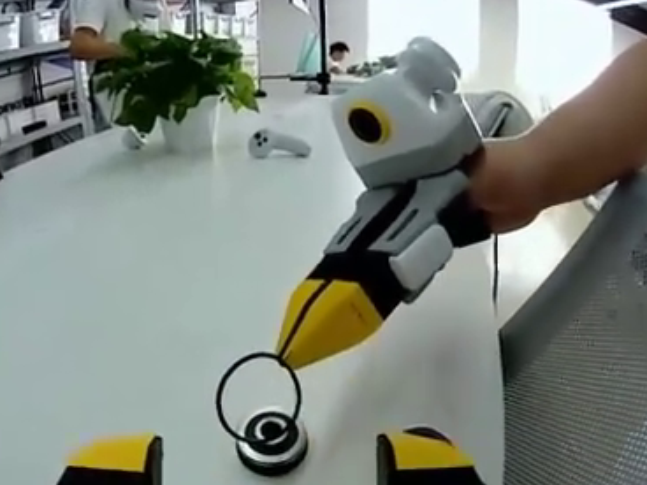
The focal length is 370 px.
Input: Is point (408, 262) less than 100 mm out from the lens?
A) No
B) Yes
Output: A)
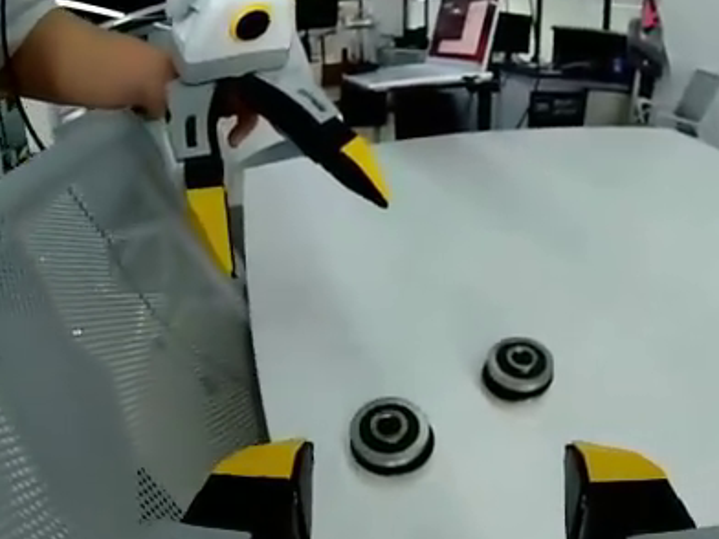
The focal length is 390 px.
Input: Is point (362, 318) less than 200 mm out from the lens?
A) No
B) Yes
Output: A)
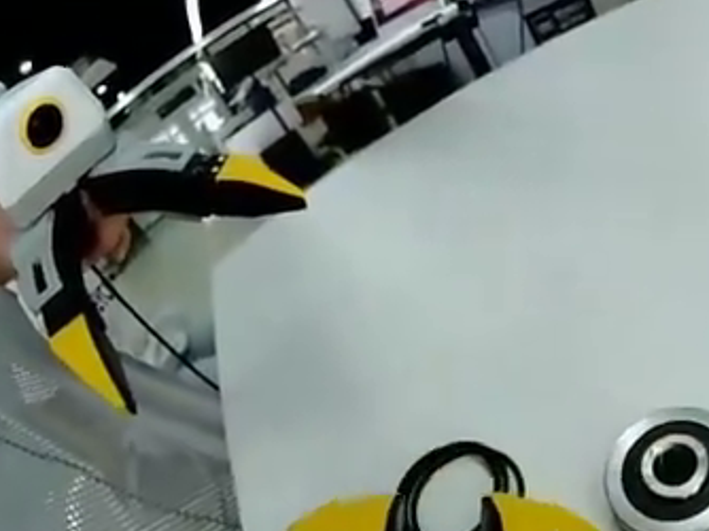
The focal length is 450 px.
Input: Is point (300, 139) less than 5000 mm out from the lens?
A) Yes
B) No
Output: A)
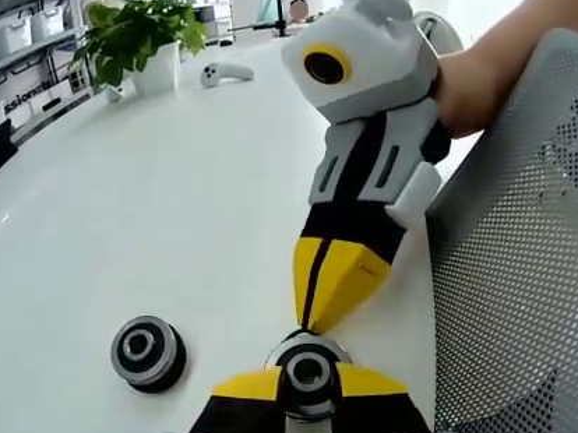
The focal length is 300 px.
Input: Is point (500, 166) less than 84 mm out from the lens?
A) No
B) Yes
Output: A)
